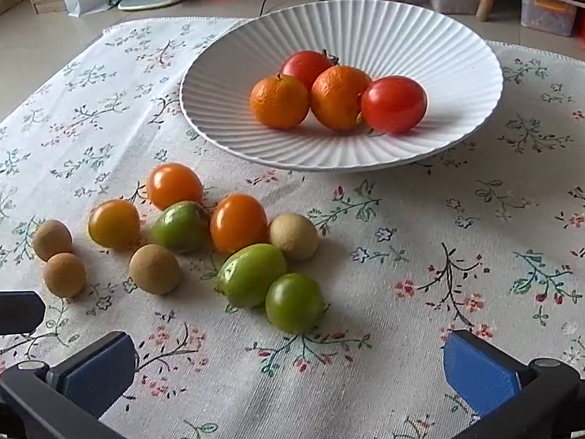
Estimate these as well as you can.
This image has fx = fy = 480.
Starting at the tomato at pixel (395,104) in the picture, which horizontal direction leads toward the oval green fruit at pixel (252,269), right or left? left
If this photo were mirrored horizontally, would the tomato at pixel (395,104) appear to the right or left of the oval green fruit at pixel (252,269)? left
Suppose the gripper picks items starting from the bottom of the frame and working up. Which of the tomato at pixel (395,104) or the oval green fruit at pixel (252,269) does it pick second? the tomato
